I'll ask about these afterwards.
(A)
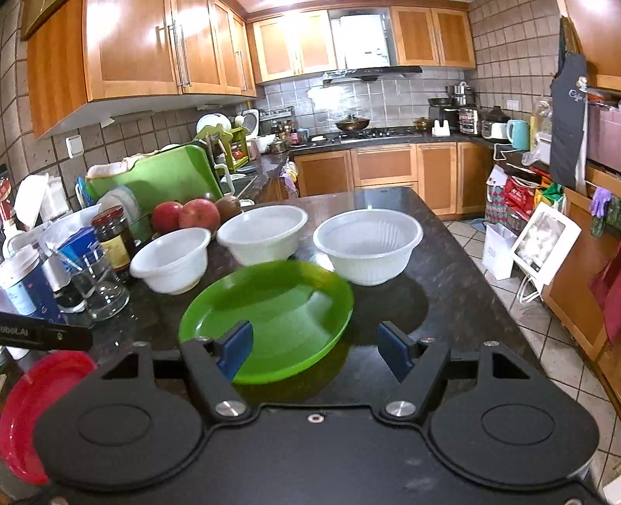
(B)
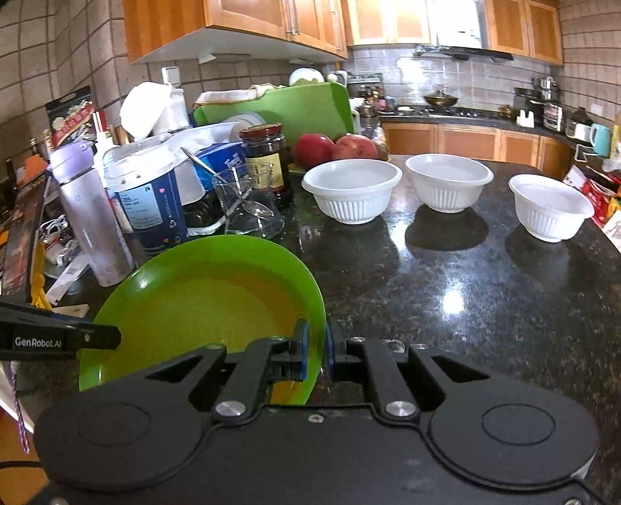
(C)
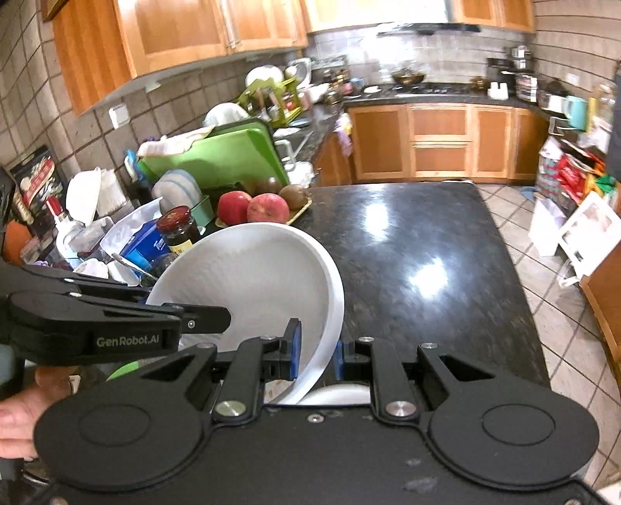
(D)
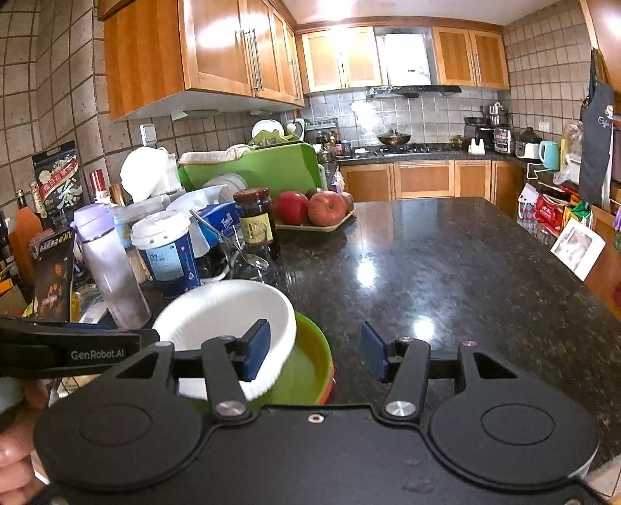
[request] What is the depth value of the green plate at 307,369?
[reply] approx. 264 millimeters
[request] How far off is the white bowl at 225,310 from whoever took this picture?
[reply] approx. 269 millimeters
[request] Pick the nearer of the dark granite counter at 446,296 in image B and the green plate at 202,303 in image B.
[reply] the green plate
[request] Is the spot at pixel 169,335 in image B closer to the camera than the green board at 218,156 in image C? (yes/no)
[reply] yes
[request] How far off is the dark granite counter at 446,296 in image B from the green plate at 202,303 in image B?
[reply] approx. 201 millimeters
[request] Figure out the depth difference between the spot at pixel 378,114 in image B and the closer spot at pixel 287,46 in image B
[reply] approx. 1114 millimeters
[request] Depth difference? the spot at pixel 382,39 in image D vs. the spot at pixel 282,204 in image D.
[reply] approx. 1503 millimeters
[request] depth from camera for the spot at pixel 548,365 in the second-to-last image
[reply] approx. 1023 millimeters
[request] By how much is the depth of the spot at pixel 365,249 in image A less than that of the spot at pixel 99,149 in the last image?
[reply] 328 millimeters
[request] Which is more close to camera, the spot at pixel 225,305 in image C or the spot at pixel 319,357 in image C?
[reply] the spot at pixel 319,357 in image C
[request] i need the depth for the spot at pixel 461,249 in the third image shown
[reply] approx. 427 millimeters
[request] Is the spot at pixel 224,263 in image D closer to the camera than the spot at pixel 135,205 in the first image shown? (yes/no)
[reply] yes
